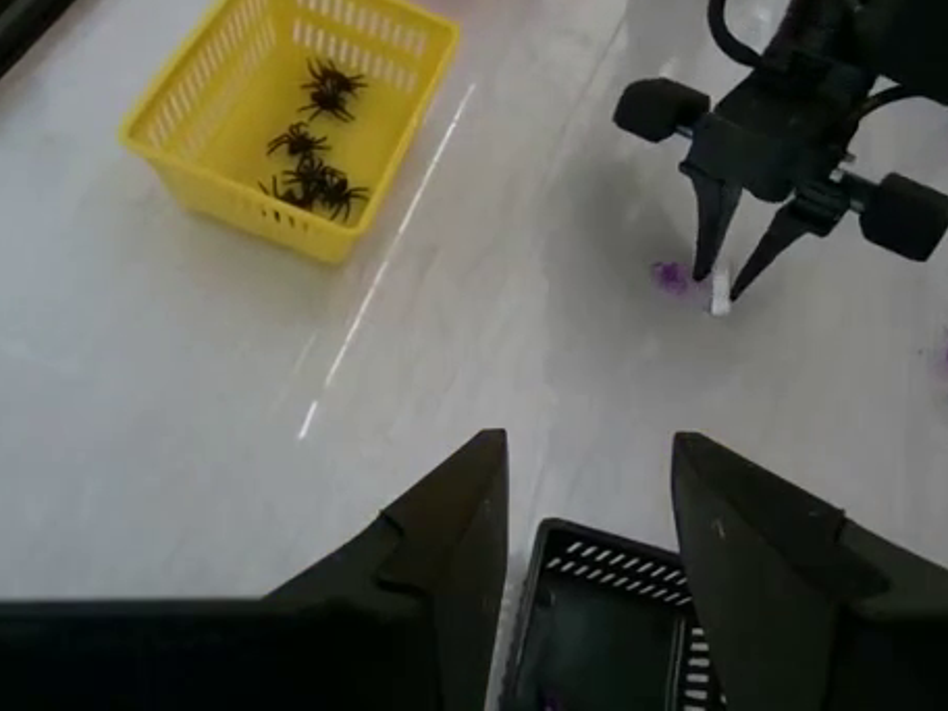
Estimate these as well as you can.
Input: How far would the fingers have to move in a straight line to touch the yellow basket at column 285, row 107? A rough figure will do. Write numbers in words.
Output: Thirteen inches
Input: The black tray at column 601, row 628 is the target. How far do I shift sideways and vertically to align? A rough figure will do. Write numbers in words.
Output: Right by one inch and down by seven inches
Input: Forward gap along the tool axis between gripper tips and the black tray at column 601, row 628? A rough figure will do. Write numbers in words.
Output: Six inches
